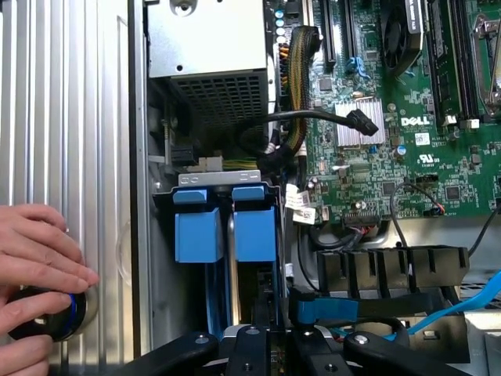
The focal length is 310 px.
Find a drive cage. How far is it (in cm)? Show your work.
Pixel: (216, 179)
Endpoints: (175, 261), (283, 236)
Apparent span = sqrt((283 - 175)^2 + (261 - 236)^2) = 111 px
Real span: about 5.9 cm
Depth = focal length * real span / apparent span = 310 * 5.9 / 111 = 16.5 cm
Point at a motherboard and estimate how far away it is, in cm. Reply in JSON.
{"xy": [406, 117], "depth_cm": 30.0}
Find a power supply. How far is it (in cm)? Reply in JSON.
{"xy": [206, 47], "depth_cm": 16.3}
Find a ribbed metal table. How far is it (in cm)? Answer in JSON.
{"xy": [70, 103], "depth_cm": 35.1}
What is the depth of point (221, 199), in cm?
17.4
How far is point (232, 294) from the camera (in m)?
0.17
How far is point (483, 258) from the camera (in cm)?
29.6
